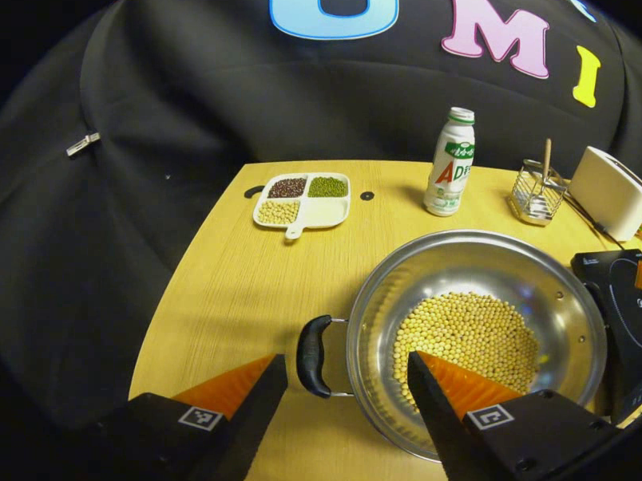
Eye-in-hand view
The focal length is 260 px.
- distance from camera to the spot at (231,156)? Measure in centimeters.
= 59.2
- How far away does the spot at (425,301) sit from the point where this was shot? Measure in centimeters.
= 28.0
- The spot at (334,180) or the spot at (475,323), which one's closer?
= spot at (475,323)
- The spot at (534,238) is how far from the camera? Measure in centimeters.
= 33.3
